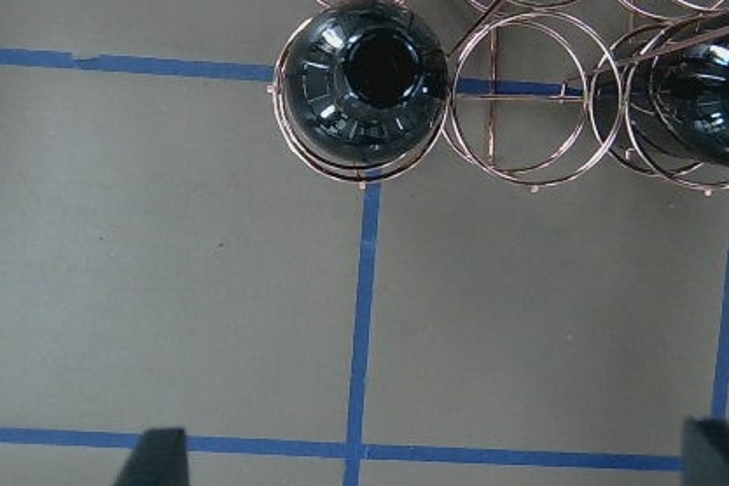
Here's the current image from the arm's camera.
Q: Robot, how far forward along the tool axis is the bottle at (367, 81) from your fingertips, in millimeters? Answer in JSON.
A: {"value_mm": 98}
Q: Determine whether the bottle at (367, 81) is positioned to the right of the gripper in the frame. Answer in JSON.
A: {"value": false}
